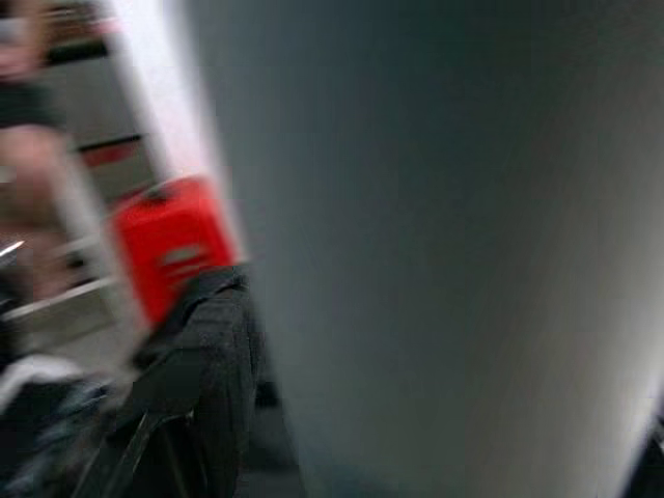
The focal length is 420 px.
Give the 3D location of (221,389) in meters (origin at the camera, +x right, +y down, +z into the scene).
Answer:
(-0.018, 0.024, 0.069)

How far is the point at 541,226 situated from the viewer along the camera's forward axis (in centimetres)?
4.3

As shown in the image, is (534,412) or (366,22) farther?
(534,412)

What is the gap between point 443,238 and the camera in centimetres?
4.3

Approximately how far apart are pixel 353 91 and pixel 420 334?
2.8 cm

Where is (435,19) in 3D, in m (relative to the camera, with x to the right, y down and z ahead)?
(0.009, -0.019, 0.035)

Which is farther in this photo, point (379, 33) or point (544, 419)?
point (544, 419)

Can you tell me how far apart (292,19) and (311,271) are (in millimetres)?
26

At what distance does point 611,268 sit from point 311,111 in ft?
0.125

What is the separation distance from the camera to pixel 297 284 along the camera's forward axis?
5.0 cm

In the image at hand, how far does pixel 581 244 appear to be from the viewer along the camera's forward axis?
0.045 m

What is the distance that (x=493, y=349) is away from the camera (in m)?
0.050

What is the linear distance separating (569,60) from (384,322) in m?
0.032

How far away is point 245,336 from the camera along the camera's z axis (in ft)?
0.260

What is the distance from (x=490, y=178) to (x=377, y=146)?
0.012m

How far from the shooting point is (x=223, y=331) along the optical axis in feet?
0.246

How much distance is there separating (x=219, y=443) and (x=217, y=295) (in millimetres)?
32

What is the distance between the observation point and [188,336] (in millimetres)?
75

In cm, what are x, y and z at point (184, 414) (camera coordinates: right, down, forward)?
(-2.1, 2.5, 6.1)

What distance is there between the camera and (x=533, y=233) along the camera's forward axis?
0.043m
